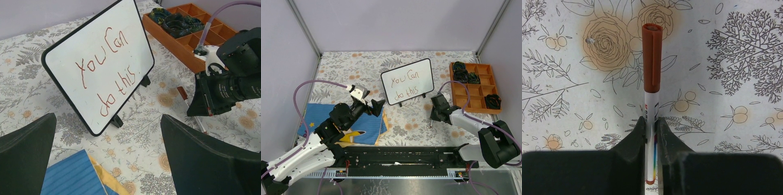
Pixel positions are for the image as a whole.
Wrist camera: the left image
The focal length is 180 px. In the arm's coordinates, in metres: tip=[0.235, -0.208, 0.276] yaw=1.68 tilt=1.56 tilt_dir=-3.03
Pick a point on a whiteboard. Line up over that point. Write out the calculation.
Whiteboard: pixel (71, 54)
Spot straight below the gripper: (100, 186)
Offset right in the picture ≈ -0.066 m
Offset up in the picture ≈ 0.189 m
Picture right, in the arm's axes = (cos(yaw), sin(yaw)) = (cos(1.68), sin(1.68)) = (-0.109, 0.994)
Picture up, in the arm's axes = (-sin(yaw), cos(yaw)) = (-0.994, -0.109)
Move = offset right · picture right + offset up · picture up = -0.066 · (-0.109, 0.994) + 0.189 · (-0.994, -0.109) = (-0.181, -0.086) m
Target = tip + move = (0.235, -0.208) + (-0.181, -0.086) = (0.054, -0.294) m
Length of the move = √((-0.181)² + (-0.086)²) = 0.200 m
Lined up before the move (within 0.02 m)? 0.200 ≥ 0.02, so no
